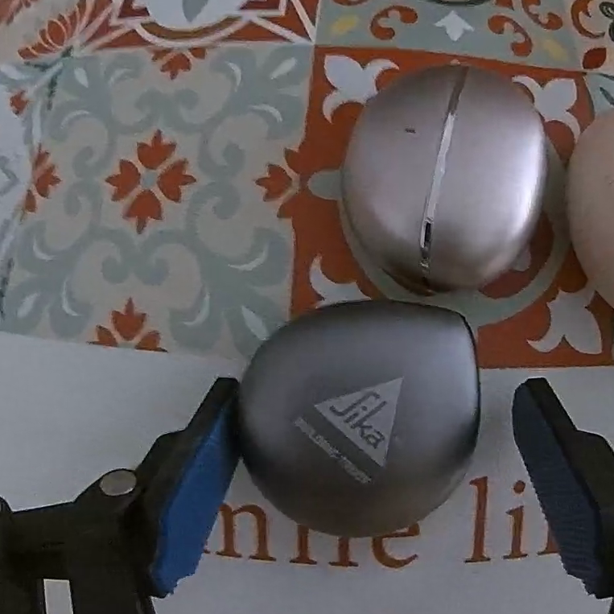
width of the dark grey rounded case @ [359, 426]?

~0.052 meters.

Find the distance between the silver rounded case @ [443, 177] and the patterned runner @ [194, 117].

~0.082 meters.

